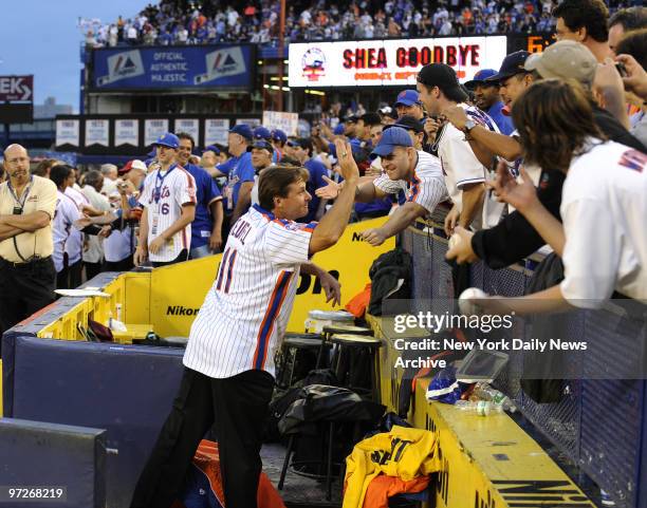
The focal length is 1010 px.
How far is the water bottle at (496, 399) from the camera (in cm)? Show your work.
Edges: (473, 392), (516, 407)
Real size ≈ 22.6 cm
Apparent size = √((516 - 473)² + (407 - 392)²) = 46 px
Distance = focal length × real size / apparent size = 1010 × 22.6 / 46 = 496.2 cm
